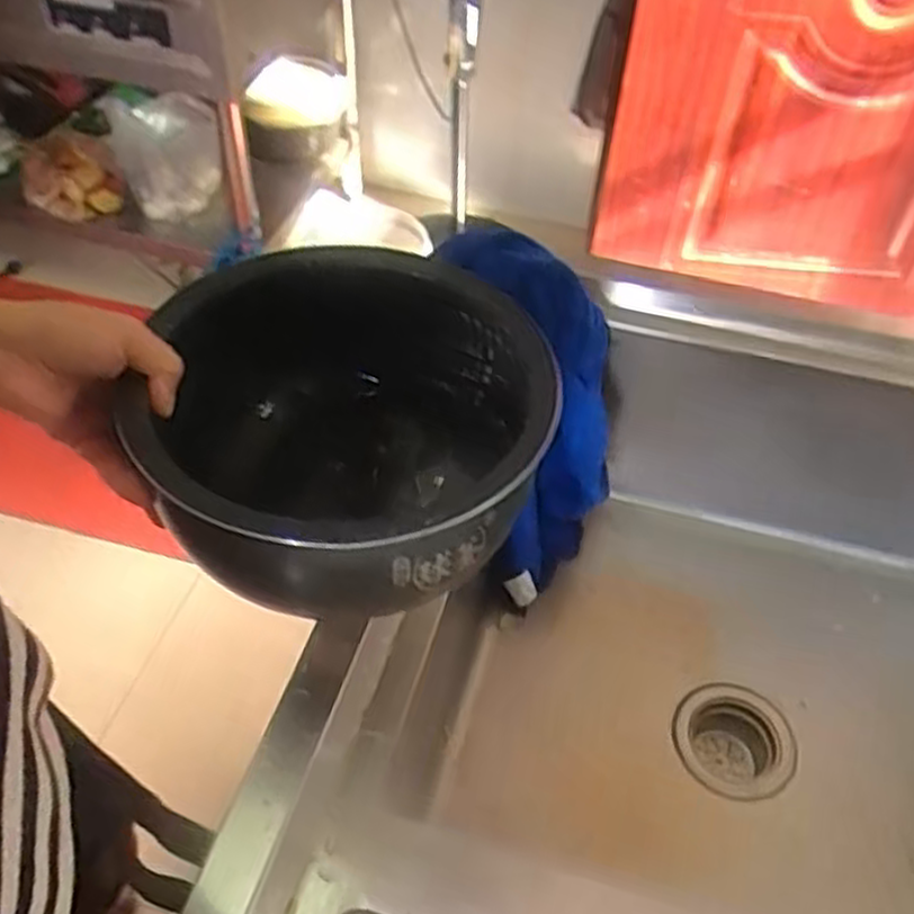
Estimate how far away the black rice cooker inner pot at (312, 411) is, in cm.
52.4
